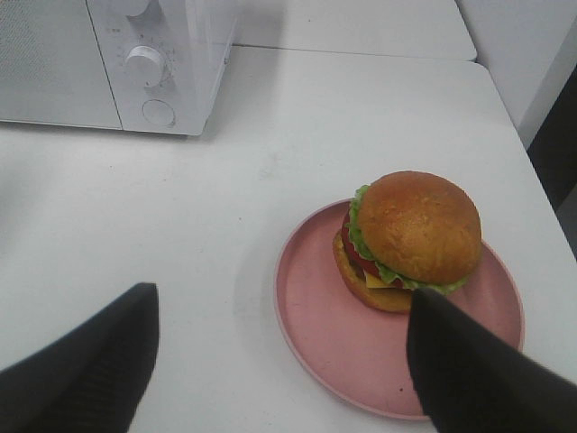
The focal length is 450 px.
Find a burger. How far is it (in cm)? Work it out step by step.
Pixel: (410, 242)
Edges: (340, 271), (474, 206)
Span in the image = sqrt((474 - 340)^2 + (271 - 206)^2) = 149 px
Real span: about 12.1 cm
Depth = focal length * real span / span in the image = 450 * 12.1 / 149 = 36.5 cm
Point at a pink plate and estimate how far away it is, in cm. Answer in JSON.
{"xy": [315, 335], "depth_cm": 36.8}
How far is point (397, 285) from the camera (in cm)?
35.3
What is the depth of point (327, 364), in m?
0.352
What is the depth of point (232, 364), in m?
0.356
